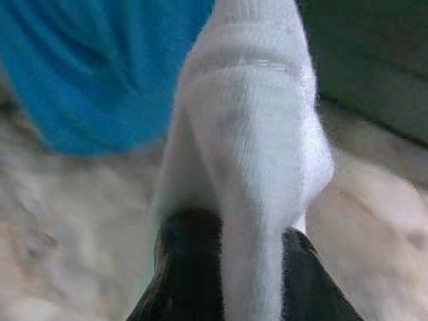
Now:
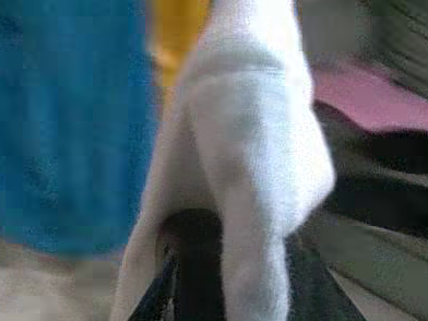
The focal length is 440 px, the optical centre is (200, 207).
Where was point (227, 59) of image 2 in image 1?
moved
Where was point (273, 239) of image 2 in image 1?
moved
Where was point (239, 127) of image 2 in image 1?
moved
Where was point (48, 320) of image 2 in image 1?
[109, 197]
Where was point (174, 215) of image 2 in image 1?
on the gripper
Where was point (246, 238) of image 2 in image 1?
moved
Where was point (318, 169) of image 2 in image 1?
on the gripper
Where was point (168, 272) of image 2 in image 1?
on the gripper
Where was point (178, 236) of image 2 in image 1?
on the gripper
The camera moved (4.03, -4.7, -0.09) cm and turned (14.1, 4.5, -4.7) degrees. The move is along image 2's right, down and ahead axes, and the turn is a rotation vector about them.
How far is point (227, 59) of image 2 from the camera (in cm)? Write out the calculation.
In image 1: it moved, so can't triangulate
Depth by eye ≈ 6.8 cm
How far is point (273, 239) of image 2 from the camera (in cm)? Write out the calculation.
In image 1: it moved, so can't triangulate
Depth by eye ≈ 5.9 cm
